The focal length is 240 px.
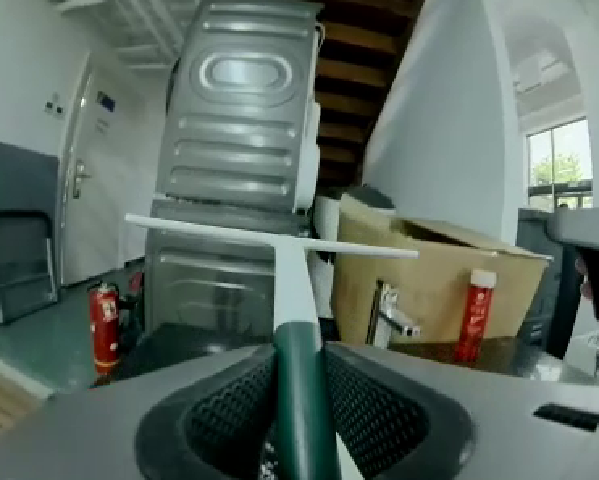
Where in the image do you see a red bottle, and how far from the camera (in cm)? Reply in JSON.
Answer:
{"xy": [477, 309], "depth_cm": 49.1}

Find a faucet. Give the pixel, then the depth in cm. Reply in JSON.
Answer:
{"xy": [385, 309], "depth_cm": 49.2}

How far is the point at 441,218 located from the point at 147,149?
301.2cm

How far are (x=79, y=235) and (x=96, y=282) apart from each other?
0.497 meters

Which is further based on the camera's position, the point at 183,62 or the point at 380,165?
the point at 380,165

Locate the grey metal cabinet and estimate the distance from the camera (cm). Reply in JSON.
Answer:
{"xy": [239, 152], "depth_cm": 73.7}

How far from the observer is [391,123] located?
189.1 cm

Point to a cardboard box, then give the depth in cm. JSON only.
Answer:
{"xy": [420, 269], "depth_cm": 54.5}

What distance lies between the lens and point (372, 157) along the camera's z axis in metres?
2.300

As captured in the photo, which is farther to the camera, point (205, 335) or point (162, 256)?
point (162, 256)

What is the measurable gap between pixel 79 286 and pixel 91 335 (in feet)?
2.892

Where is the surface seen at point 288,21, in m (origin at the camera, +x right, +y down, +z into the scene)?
(-0.037, -0.790, 0.697)

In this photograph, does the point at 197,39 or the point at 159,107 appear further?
the point at 159,107

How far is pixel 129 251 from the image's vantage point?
8.319 ft

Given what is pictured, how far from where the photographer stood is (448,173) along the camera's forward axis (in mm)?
1155

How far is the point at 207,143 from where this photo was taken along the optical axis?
2.369 feet

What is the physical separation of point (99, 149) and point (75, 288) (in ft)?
4.199

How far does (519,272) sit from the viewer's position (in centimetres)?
54.7

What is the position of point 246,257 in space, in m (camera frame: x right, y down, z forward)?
(-0.171, 0.058, 0.772)

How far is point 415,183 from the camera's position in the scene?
1477mm

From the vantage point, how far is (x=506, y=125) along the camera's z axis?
0.765m
